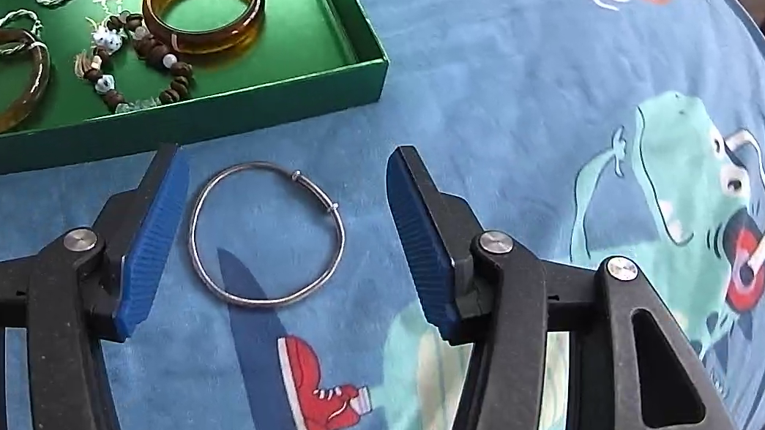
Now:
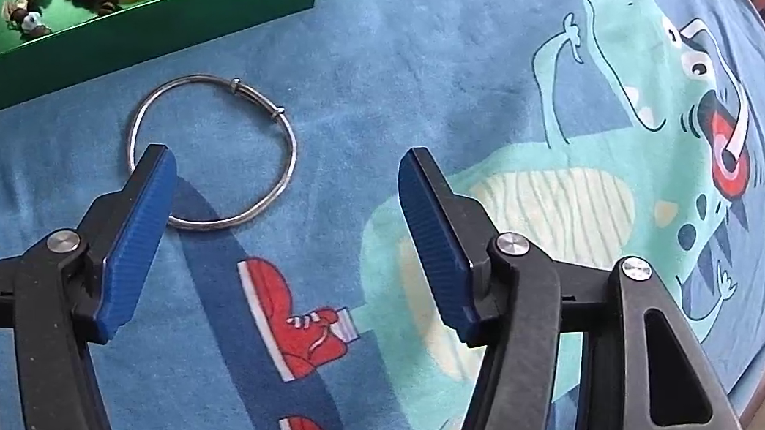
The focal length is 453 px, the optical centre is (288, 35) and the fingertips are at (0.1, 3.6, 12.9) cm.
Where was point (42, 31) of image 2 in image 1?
[114, 95]
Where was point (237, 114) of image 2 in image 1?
[294, 204]
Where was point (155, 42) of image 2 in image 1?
[223, 124]
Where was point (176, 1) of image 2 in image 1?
[247, 94]
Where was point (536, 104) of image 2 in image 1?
[570, 223]
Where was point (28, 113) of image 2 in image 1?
[94, 175]
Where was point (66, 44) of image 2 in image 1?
[138, 120]
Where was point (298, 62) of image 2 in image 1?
[356, 159]
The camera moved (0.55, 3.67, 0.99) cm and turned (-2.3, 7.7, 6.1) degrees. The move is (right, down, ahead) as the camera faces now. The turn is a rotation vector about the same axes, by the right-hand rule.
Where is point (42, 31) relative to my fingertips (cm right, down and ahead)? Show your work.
Match in image 1: (114, 95)
Lens distortion: too large to triangulate
Depth ≈ 20.6 cm
Right of the camera ≈ -12.5 cm
Down from the camera ≈ -0.2 cm
Offset = (right, down, depth) - fingertips = (-12.5, -0.2, 20.6) - (0.1, 3.6, 12.9) = (-12.6, -3.8, 7.7) cm
Between the fingers? no
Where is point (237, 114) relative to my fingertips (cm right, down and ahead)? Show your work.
Match in image 1: (294, 204)
Lens distortion: too large to triangulate
Depth ≈ 19.1 cm
Right of the camera = (x - centre x) · depth / focal length = (237 - 288) · 19.1 / 453 = -2.2 cm
Down from the camera = (y - centre y) · depth / focal length = (114 - 35) · 19.1 / 453 = 3.3 cm
Offset = (right, down, depth) - fingertips = (-2.2, 3.3, 19.1) - (0.1, 3.6, 12.9) = (-2.3, -0.3, 6.2) cm
Between the fingers? no
